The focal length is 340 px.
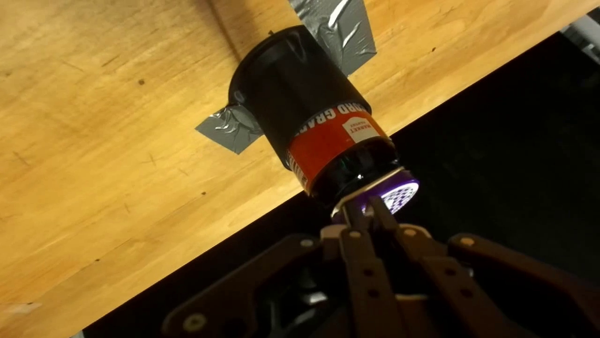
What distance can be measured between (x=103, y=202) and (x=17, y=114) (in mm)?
118

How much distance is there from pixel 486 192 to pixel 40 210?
33.07 inches

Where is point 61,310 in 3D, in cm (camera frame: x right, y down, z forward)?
(-29.4, 17.1, 42.2)

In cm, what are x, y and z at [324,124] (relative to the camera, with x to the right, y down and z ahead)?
(1.5, -3.1, 22.9)

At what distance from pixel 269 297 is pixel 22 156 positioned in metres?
0.212

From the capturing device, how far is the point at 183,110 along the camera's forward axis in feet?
0.852

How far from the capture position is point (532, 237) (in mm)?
764

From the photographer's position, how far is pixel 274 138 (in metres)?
0.254

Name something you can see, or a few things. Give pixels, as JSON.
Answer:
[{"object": "thin pale rubber band", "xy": [372, 184]}]

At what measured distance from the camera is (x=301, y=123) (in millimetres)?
234

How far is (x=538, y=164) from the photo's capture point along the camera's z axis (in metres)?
0.788

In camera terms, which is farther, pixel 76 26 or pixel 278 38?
pixel 278 38

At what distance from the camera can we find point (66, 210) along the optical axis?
0.283 metres

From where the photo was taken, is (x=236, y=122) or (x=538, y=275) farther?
(x=236, y=122)

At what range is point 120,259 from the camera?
0.396 metres

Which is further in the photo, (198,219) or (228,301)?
(198,219)

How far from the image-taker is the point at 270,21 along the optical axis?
0.235m

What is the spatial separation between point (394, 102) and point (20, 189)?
38.1cm
